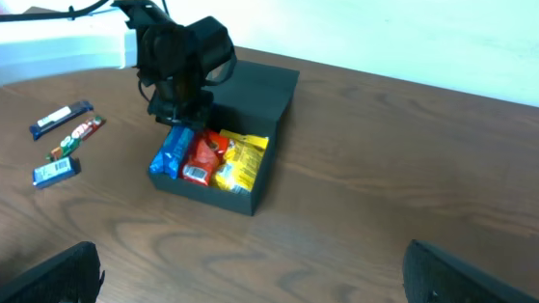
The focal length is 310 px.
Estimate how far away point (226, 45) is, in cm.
45.4
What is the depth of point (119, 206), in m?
0.61
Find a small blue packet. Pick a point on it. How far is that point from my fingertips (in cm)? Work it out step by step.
Where the fingertips would meet: pixel (245, 264), depth ≈ 9.5 cm
Small blue packet: pixel (167, 161), depth ≈ 55.8 cm
Ahead = object depth - fingertip depth = 55.8 - 9.5 = 46.3 cm
Right of the fingertips ≈ -14.1 cm
Down from the fingertips ≈ -1.4 cm
Distance = √(ahead² + right² + down²) = √(46.3² + (-14.1)² + (-1.4)²) = 48.4 cm
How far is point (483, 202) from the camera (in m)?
0.59
